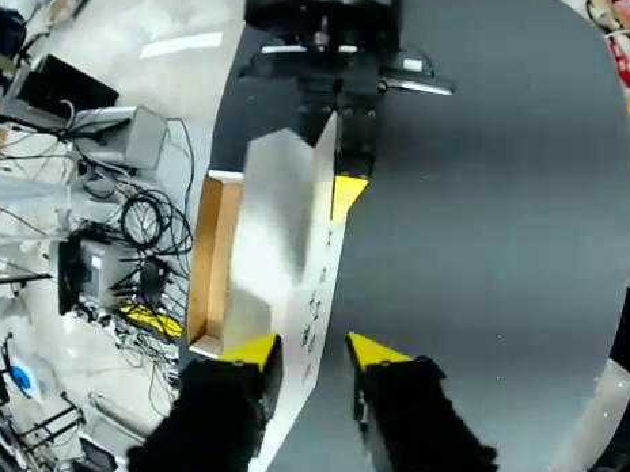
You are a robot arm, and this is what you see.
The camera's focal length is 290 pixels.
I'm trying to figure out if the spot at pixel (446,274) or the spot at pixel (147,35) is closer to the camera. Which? spot at pixel (446,274)
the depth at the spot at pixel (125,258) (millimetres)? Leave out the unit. 937
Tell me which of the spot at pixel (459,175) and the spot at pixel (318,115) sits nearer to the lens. spot at pixel (318,115)
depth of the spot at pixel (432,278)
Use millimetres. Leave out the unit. 294
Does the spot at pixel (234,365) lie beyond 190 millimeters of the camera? no
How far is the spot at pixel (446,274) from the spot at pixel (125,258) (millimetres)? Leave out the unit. 1099
